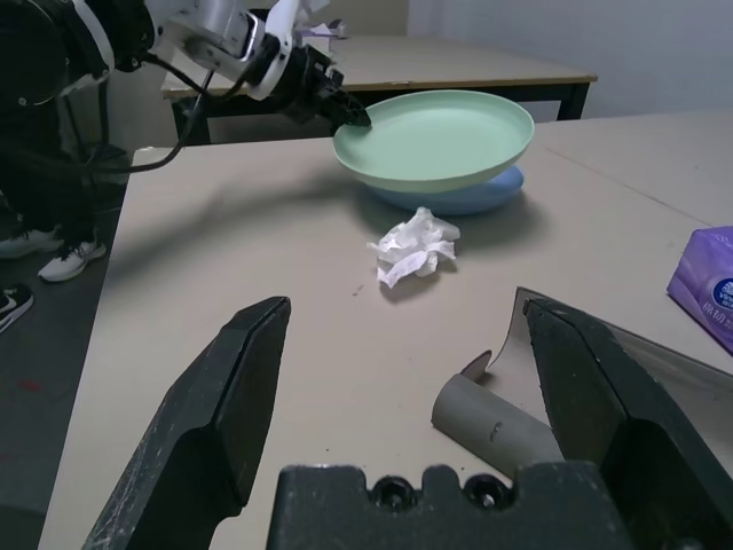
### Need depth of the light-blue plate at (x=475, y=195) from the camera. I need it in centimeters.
44.3 centimeters

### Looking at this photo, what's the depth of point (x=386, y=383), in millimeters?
265 millimeters

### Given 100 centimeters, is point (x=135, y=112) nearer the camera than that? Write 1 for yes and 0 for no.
0

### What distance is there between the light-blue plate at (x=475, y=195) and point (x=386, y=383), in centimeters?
24.6 centimeters

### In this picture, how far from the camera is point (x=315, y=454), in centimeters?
22.1 centimeters

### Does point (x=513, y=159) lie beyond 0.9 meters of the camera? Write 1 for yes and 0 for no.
0

